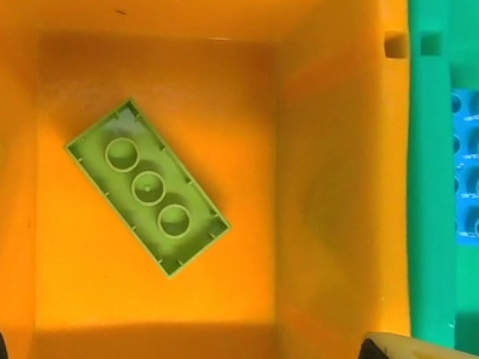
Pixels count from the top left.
How far is the blue lego located at (x=474, y=169) from where the picture was taken, in inches? Just the number. Answer: 7
Quick one: depth of the light green lego located at (x=146, y=188), in inches? Just the number. Answer: 7
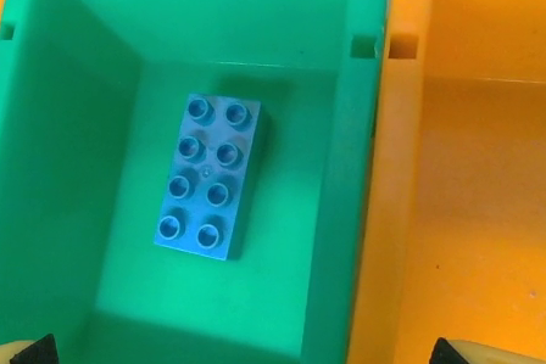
How far is the green bin located at (x=20, y=130) from where the picture was taken, in inches? Just the number. Answer: 6
Quick one: depth of the blue brick located at (x=210, y=178), in inches? Just the number. Answer: 7
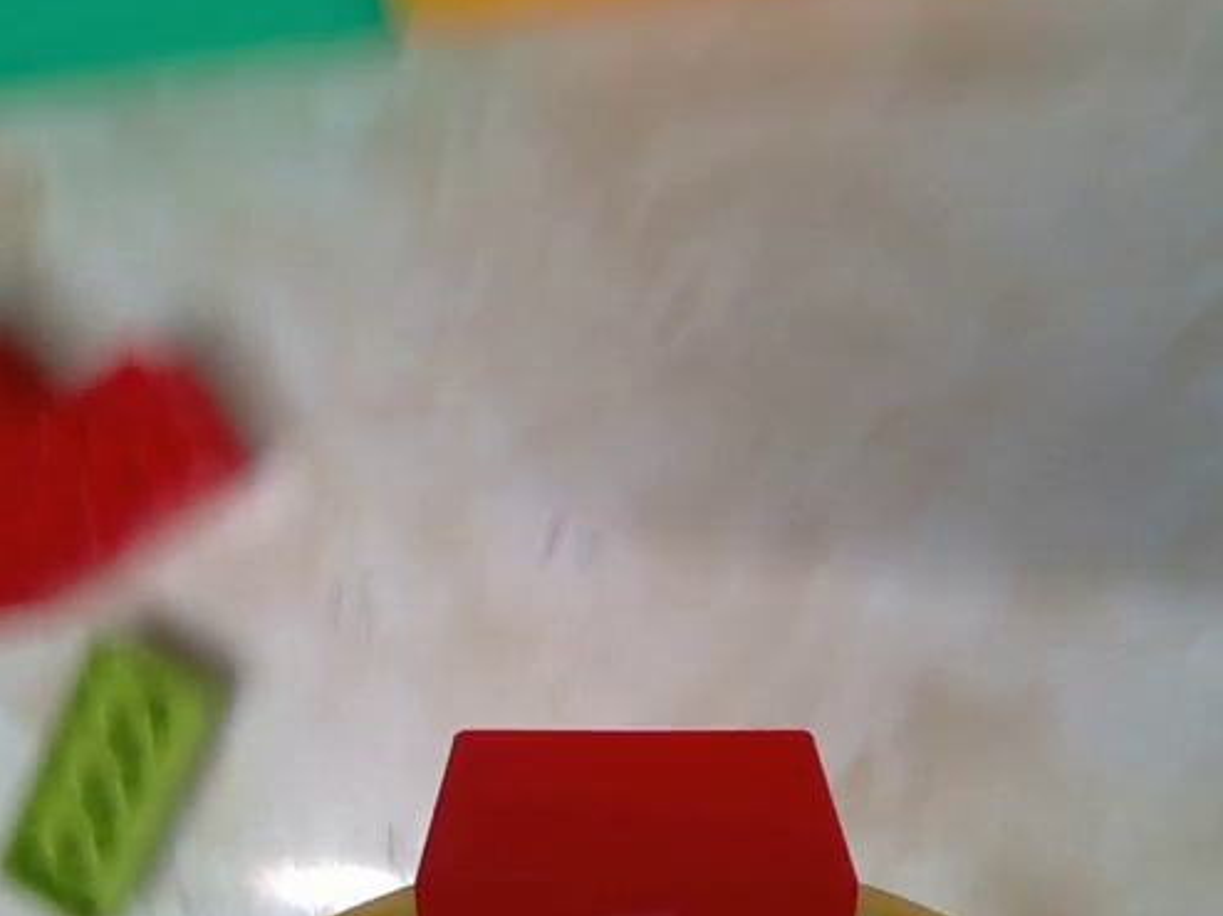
How far is the red L-shaped brick located at (x=50, y=466) from where the picture was taken, in inches? Just the number. Answer: 8
Quick one: depth of the small red brick located at (x=632, y=912), in inches? Just the number. Answer: 3
